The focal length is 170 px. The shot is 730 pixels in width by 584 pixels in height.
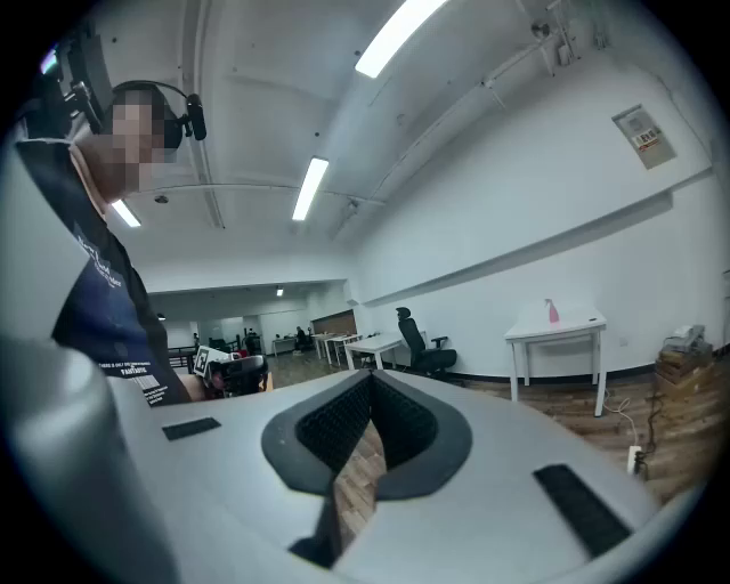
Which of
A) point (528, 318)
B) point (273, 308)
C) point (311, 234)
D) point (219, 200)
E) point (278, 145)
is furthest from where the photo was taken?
point (273, 308)

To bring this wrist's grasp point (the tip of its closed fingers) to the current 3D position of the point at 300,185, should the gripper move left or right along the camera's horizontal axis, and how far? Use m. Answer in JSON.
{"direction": "left", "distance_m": 1.109}

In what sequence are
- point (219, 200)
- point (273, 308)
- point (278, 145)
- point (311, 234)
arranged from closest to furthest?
point (278, 145)
point (219, 200)
point (311, 234)
point (273, 308)

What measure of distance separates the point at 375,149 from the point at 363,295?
2754 mm

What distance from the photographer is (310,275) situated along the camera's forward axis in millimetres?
3513

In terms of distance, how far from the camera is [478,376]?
186.8 cm

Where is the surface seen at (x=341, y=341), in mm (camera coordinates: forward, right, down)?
(3829, -648, 1220)

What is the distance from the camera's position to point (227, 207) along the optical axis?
7.687ft

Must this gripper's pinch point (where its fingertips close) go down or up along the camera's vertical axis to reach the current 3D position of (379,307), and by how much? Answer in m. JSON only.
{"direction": "down", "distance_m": 0.344}

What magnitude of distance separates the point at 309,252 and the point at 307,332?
9.757ft

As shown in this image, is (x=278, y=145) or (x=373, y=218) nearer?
(x=278, y=145)

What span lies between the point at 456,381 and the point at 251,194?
4.200 m

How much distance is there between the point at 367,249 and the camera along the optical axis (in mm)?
3533

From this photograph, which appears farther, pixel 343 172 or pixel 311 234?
pixel 311 234

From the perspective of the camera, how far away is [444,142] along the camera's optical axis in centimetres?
176.7

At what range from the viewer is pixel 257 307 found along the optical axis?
486.9cm

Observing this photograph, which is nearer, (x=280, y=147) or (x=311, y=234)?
(x=280, y=147)

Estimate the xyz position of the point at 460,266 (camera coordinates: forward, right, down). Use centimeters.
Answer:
(191.0, 107.9, -26.7)

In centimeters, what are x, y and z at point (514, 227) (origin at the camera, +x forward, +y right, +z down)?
(134.6, 143.0, -60.3)

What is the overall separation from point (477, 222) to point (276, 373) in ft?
15.467

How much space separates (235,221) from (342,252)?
2422 millimetres

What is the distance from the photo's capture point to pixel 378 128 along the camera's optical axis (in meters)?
1.703

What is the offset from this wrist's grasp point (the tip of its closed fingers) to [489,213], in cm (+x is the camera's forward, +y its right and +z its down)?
(143.4, 129.3, -85.5)

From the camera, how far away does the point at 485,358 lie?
180.9cm

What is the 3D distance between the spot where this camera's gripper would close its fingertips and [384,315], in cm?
340.5

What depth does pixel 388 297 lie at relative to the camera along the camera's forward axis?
10.814 ft

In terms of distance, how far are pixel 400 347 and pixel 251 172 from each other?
3.784m
